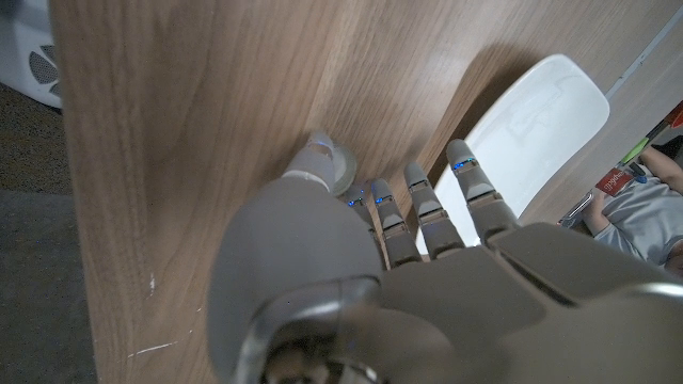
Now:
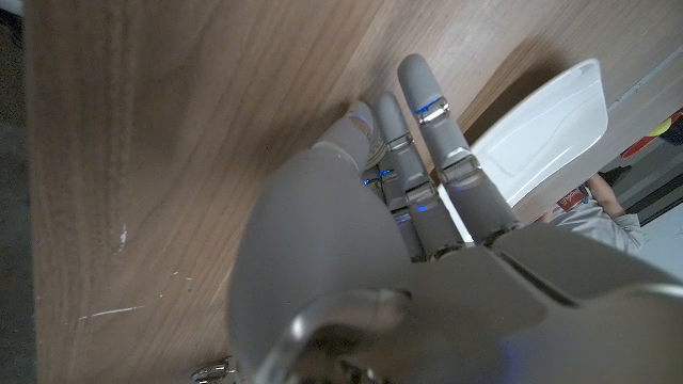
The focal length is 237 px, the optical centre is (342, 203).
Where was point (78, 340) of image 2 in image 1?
[130, 375]
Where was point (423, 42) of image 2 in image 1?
[373, 81]
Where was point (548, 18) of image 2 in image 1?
[497, 30]
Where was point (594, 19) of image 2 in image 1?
[553, 16]
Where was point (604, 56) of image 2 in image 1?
[582, 41]
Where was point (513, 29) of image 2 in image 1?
[463, 48]
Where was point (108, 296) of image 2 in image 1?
[148, 334]
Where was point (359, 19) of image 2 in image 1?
[308, 80]
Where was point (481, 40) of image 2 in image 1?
[432, 64]
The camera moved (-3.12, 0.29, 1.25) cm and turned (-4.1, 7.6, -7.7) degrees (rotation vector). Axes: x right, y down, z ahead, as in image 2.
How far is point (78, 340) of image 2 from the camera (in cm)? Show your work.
Same point in image 1: (130, 375)
Lens distortion: small, but non-square pixels can throw off triangulation
Depth ≈ 16.8 cm
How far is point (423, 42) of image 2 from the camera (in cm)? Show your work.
Same point in image 1: (373, 81)
Lens distortion: small, but non-square pixels can throw off triangulation
Depth ≈ 11.9 cm
